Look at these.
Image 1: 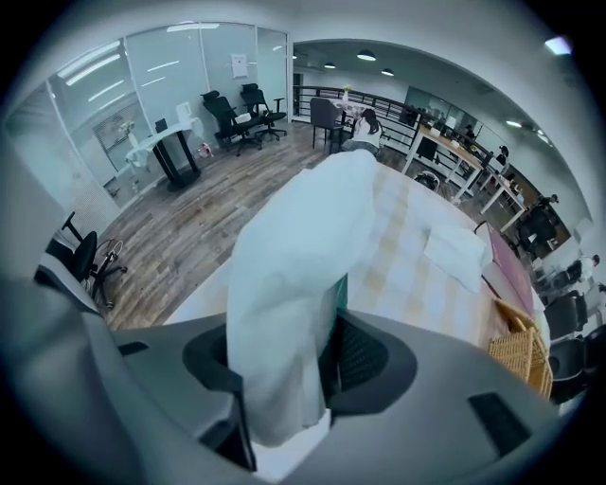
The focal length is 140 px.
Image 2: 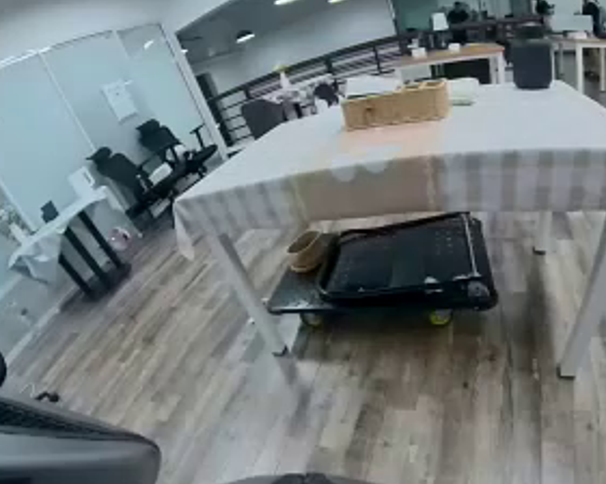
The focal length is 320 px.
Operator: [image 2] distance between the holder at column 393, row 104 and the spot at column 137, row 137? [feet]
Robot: Going straight from the holder at column 393, row 104 to the spot at column 137, row 137 covers 13.0 feet.
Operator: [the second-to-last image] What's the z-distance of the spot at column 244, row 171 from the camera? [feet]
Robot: The spot at column 244, row 171 lies at roughly 5.7 feet from the camera.
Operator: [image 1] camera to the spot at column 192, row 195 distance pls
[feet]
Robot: The spot at column 192, row 195 appears at a camera distance of 4.8 feet.
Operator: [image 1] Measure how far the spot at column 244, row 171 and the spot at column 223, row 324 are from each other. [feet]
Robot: The real-world distance between the spot at column 244, row 171 and the spot at column 223, row 324 is approximately 6.7 feet.
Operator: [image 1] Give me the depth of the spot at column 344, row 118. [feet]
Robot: The spot at column 344, row 118 appears at a camera distance of 7.7 feet.
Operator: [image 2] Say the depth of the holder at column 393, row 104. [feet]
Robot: The range from the camera to the holder at column 393, row 104 is 3.0 feet.
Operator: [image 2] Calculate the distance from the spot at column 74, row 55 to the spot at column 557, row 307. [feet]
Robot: As the crow flies, the spot at column 74, row 55 to the spot at column 557, row 307 is 15.9 feet.
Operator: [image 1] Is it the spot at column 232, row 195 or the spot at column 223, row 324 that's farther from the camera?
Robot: Of the spot at column 232, row 195 and the spot at column 223, row 324, the one sitting further away is the spot at column 232, row 195.
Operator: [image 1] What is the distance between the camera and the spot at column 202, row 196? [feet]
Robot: The distance between the lens and the spot at column 202, row 196 is 4.7 feet.
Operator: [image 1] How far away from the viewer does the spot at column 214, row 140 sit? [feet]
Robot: From the look of it, the spot at column 214, row 140 is 6.8 feet from the camera.
